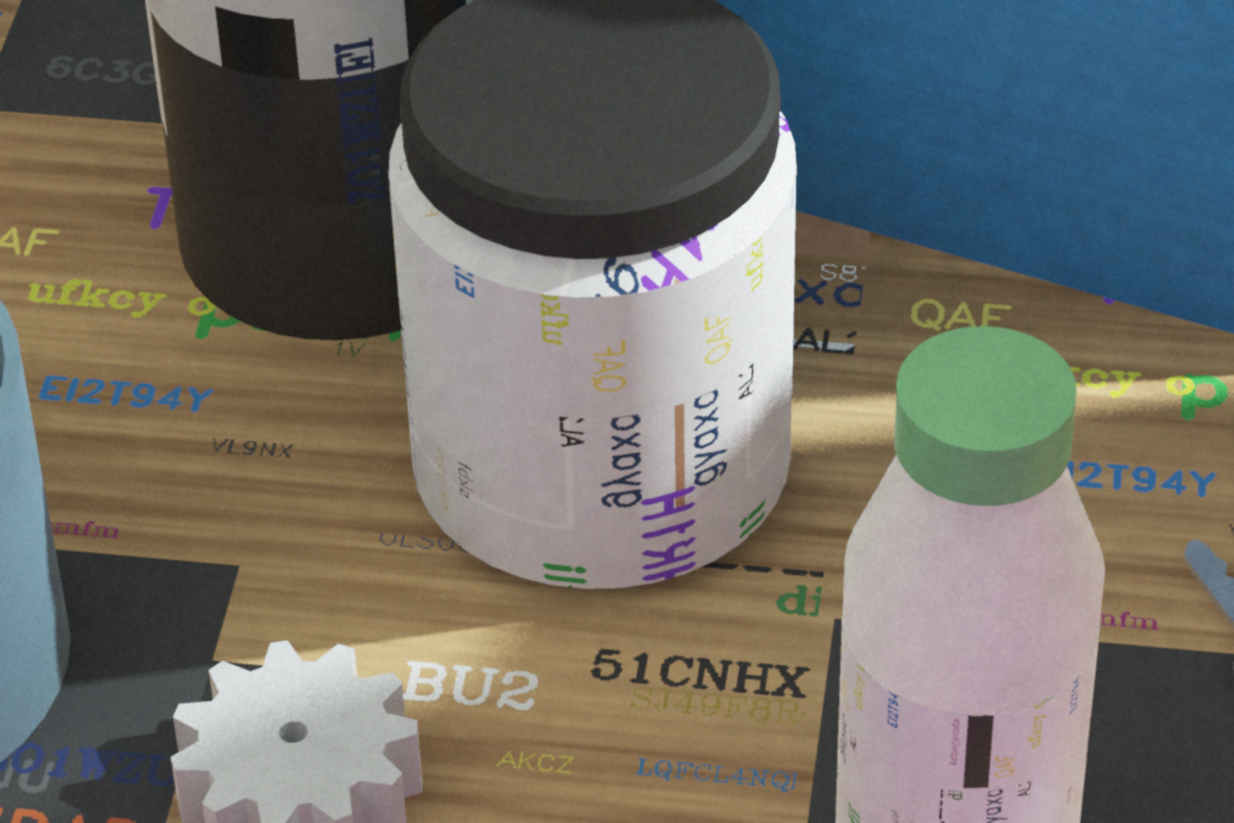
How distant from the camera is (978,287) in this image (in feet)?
2.817

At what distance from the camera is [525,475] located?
30.18 inches

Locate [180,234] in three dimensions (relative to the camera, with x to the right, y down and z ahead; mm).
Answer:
(-99, -40, 861)

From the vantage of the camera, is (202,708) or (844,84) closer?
(202,708)

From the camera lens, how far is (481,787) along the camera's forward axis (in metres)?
0.756

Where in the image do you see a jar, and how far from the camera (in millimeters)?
(596, 284), 729 millimeters

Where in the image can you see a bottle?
(972, 597)

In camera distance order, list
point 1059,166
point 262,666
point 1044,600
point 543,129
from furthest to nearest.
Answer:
point 1059,166 > point 262,666 > point 543,129 > point 1044,600

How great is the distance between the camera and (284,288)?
0.841 meters

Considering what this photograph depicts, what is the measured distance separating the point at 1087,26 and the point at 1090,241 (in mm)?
60

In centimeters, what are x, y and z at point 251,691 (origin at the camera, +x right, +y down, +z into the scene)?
(-7.3, 5.6, 75.2)

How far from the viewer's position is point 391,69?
2.628 ft

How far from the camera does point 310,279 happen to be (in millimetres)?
838

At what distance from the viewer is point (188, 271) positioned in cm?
86.6

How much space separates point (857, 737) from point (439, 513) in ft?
0.484

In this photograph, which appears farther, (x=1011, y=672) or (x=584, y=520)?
(x=584, y=520)

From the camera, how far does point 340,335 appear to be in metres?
0.849

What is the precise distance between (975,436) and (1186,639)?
172 mm

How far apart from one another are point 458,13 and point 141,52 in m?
0.186
